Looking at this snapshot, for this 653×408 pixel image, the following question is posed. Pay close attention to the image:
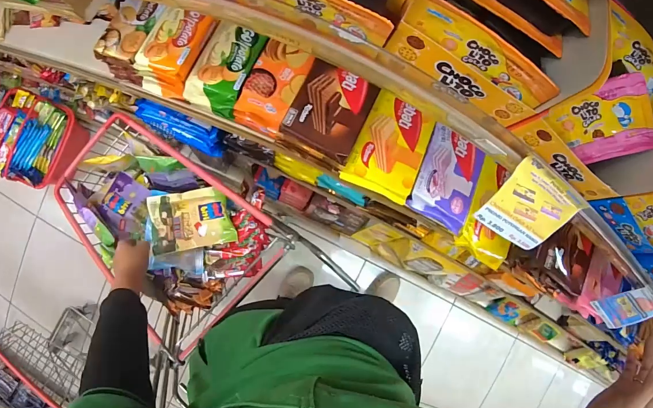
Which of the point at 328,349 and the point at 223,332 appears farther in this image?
the point at 223,332

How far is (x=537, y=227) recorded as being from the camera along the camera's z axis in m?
0.274

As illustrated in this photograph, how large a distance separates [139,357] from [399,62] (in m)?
0.383

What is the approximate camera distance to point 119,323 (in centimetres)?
33.3

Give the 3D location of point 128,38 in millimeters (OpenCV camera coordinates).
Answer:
(-232, -214, 354)

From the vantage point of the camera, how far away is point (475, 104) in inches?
9.08

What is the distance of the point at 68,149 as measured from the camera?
0.913 metres

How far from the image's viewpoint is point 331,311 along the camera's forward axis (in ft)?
1.260

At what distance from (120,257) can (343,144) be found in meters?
0.350

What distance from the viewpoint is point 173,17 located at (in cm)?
36.7

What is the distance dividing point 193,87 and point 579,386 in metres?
2.044

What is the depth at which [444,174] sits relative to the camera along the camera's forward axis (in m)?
0.436

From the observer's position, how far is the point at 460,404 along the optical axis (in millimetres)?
1166

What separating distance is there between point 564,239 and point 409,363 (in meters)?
0.244

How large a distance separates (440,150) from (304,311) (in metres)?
0.261

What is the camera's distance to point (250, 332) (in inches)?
15.24

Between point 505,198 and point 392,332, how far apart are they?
197 millimetres

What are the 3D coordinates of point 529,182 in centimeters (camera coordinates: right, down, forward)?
(16.5, -2.1, 25.1)

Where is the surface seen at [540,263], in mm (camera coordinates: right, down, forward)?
(258, 61, 361)
